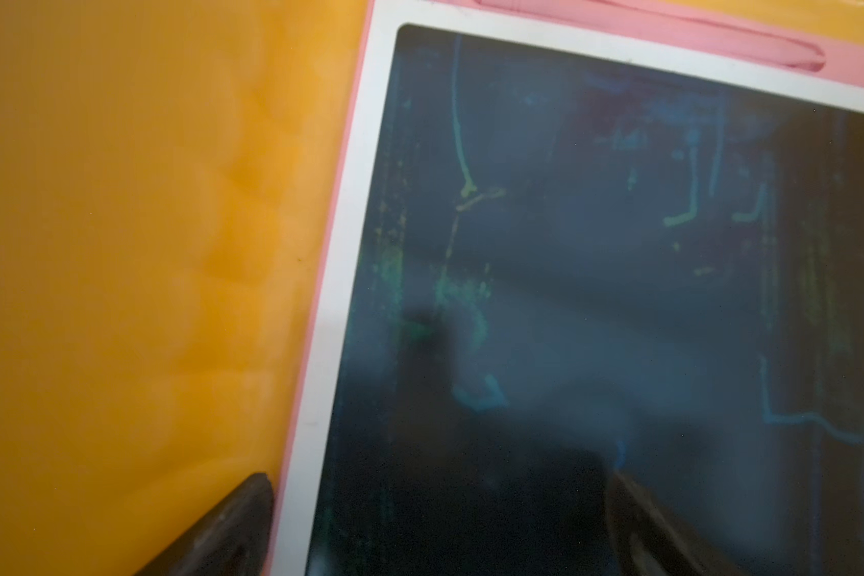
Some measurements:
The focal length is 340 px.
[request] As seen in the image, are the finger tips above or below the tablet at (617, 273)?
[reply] below
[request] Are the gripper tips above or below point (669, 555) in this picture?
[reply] above
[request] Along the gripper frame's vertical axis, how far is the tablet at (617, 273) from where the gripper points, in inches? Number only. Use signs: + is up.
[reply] 1.9
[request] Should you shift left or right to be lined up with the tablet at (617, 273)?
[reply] right
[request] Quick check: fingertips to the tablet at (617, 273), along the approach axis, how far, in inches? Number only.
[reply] 1.3
